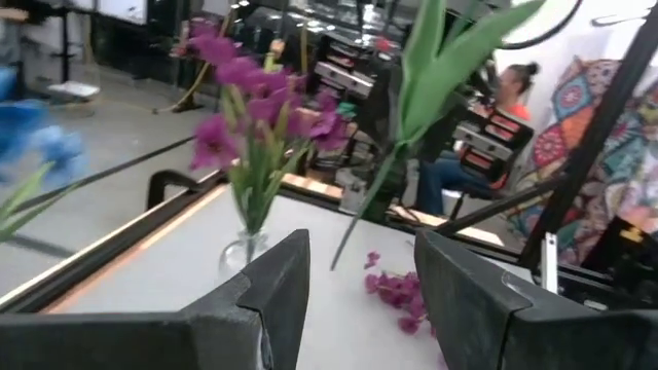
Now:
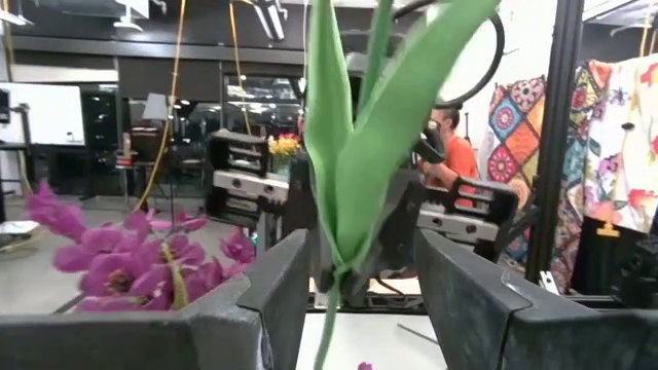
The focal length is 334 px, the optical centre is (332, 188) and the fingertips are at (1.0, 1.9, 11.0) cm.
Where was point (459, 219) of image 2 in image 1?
[485, 139]
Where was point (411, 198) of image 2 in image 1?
[455, 115]
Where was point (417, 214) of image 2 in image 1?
[455, 127]
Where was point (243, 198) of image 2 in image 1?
[331, 87]
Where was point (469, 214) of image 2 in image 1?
[494, 138]
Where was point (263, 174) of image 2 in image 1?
[351, 71]
